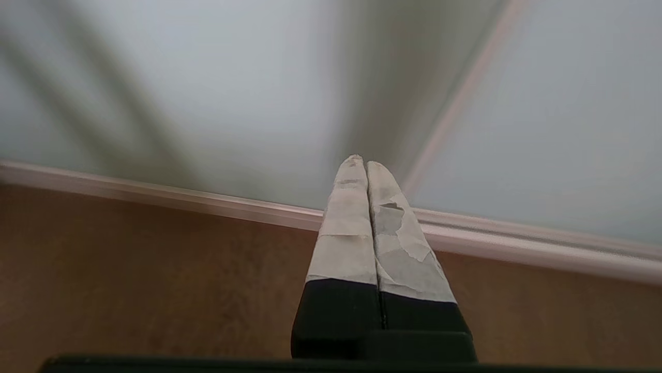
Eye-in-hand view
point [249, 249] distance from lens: 0.73 metres
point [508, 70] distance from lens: 0.31 metres
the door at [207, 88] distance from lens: 0.39 metres
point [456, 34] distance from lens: 0.28 metres
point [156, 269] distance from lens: 0.69 metres
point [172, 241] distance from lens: 0.72 metres
